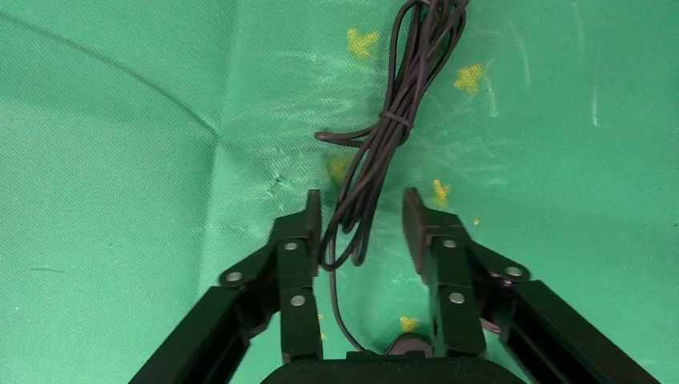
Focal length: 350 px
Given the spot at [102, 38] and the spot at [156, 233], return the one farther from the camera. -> Farther: the spot at [156, 233]
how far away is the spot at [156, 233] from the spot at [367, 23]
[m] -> About 0.145 metres.
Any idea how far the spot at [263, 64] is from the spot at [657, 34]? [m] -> Around 0.199 metres, point to point.
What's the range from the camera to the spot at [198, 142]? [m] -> I'd estimate 0.167 metres.
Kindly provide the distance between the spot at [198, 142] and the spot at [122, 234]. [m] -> They're about 0.061 metres apart.
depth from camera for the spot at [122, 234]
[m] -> 0.174 metres from the camera.
